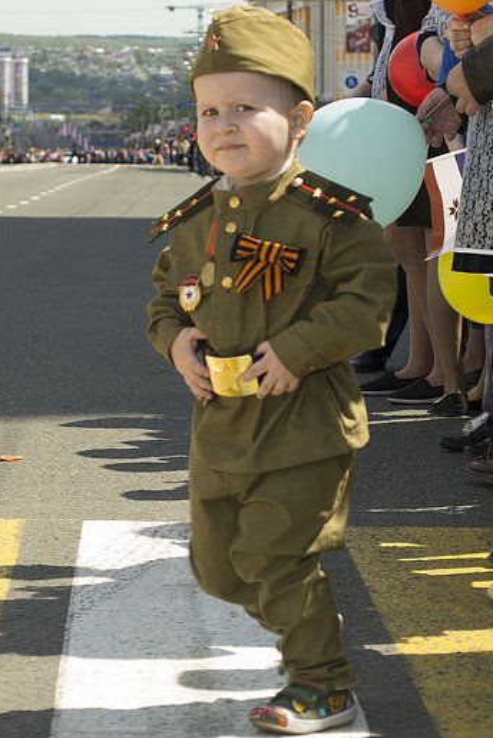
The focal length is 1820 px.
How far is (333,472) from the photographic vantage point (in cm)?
338

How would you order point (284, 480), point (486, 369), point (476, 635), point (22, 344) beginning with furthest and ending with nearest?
point (22, 344), point (486, 369), point (476, 635), point (284, 480)

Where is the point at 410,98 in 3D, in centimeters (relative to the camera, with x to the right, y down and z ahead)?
(58, -95, 638)

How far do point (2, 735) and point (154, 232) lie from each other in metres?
1.02

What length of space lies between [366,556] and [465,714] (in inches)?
52.7

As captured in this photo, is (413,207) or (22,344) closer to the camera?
(413,207)

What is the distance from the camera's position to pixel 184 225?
351cm

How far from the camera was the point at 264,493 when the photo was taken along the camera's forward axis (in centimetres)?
334

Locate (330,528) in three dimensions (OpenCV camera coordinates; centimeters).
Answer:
(16, 30, 338)

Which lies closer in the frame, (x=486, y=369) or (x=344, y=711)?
(x=344, y=711)

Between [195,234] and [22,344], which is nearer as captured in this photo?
[195,234]

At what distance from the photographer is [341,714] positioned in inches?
134

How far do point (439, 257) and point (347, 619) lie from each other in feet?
7.52

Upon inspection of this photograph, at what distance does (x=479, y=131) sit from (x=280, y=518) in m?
1.52

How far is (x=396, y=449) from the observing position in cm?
664

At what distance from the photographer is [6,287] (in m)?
14.0

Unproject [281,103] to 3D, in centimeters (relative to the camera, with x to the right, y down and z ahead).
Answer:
(7, -50, 340)

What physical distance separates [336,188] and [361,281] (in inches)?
8.0

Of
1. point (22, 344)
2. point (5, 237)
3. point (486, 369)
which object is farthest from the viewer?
point (5, 237)

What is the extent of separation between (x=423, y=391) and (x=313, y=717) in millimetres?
4540

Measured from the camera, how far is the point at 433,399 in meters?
7.82

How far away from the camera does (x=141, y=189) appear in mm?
47853

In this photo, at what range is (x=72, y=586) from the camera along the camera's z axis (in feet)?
14.7
